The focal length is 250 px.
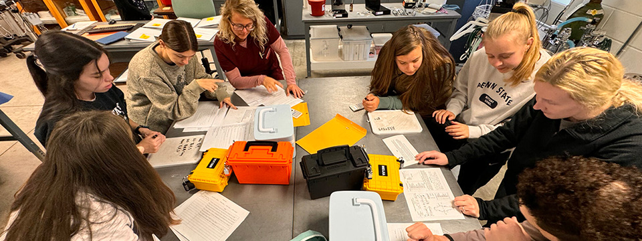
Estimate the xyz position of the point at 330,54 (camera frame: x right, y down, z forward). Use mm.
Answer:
(105, -763, 2922)

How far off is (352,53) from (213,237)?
2381 mm

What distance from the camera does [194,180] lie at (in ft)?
3.06

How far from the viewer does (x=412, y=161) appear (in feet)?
3.63

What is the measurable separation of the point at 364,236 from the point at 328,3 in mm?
3714

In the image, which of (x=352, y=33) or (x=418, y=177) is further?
(x=352, y=33)

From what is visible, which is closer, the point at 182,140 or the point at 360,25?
the point at 182,140

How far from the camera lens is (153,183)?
28.9 inches

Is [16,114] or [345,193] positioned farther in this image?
[16,114]

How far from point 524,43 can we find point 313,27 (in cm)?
226

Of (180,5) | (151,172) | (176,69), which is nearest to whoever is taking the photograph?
(151,172)

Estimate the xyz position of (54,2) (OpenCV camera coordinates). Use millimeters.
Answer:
(-3864, -1711, 3656)

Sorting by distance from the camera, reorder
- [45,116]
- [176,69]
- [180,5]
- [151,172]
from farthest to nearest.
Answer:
[180,5]
[176,69]
[45,116]
[151,172]

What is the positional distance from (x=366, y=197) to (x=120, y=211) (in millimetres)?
661

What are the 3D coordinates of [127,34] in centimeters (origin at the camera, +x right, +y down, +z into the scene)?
(-177, -79, 231)

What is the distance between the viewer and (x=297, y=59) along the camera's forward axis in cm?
358

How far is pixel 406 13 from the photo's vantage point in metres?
2.54

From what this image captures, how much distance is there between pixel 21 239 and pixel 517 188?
107 centimetres

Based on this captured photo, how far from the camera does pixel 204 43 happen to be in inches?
88.4

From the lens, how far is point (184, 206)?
3.01 feet

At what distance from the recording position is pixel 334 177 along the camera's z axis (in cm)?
87

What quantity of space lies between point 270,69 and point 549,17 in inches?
109

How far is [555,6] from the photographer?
242 centimetres
